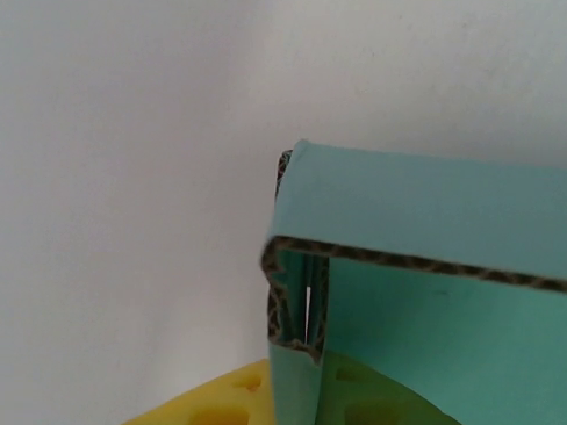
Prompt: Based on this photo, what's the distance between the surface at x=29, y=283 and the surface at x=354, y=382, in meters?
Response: roughly 0.145 m

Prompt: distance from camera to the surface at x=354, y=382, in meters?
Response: It's about 0.078 m away.

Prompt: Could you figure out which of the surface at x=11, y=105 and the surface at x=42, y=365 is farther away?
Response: The surface at x=42, y=365, it's more distant.

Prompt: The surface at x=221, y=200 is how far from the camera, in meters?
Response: Approximately 0.138 m.

